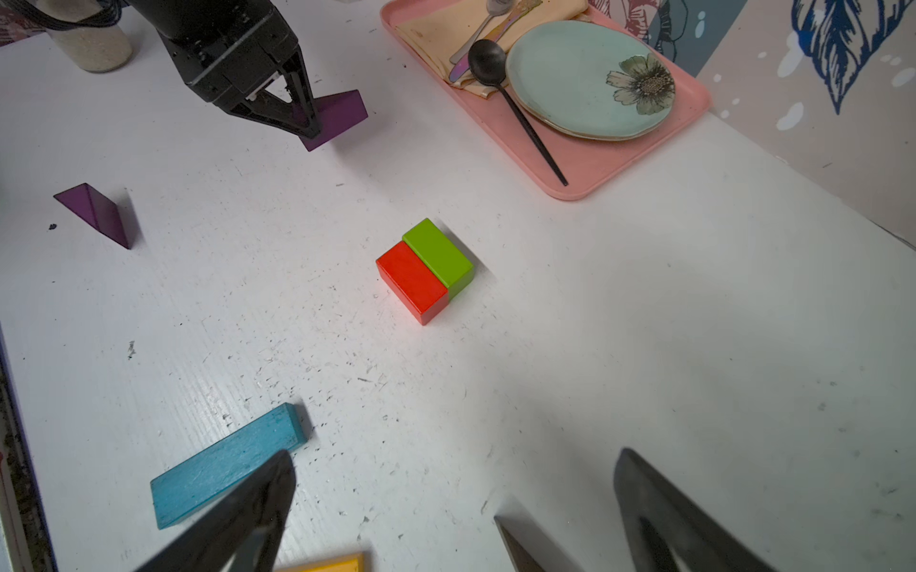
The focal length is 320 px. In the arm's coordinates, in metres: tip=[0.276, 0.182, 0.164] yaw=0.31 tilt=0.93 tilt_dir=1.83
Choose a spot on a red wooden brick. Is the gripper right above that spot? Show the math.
Red wooden brick: pixel (411, 280)
Going straight down, the gripper lands at: (442, 461)
Offset right in the image ≈ -0.029 m
Offset up in the image ≈ 0.120 m
Image right, in the arm's axes = (cos(yaw), sin(yaw)) = (cos(0.31), sin(0.31)) = (0.952, 0.305)
Image up, in the arm's axes = (-sin(yaw), cos(yaw)) = (-0.305, 0.952)
Move = offset right × image right + offset up × image up = -0.029 × (0.952, 0.305) + 0.120 × (-0.305, 0.952) = (-0.064, 0.105) m
New position = tip + move = (0.276, 0.182) + (-0.064, 0.105) = (0.212, 0.287) m
Length of the move = √((-0.064)² + 0.105²) = 0.123 m
Lined up (within 0.02 m)? 0.123 ≥ 0.02, so no
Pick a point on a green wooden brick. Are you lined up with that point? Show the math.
Green wooden brick: pixel (440, 255)
Going straight down, the gripper lands at: (442, 461)
Offset right in the image ≈ -0.006 m
Offset up in the image ≈ 0.142 m
Image right, in the arm's axes = (cos(yaw), sin(yaw)) = (cos(0.31), sin(0.31)) = (0.952, 0.305)
Image up, in the arm's axes = (-sin(yaw), cos(yaw)) = (-0.305, 0.952)
Move = offset right × image right + offset up × image up = -0.006 × (0.952, 0.305) + 0.142 × (-0.305, 0.952) = (-0.049, 0.133) m
New position = tip + move = (0.276, 0.182) + (-0.049, 0.133) = (0.227, 0.315) m
Length of the move = √((-0.049)² + 0.133²) = 0.142 m
Lined up (within 0.02 m)? 0.142 ≥ 0.02, so no
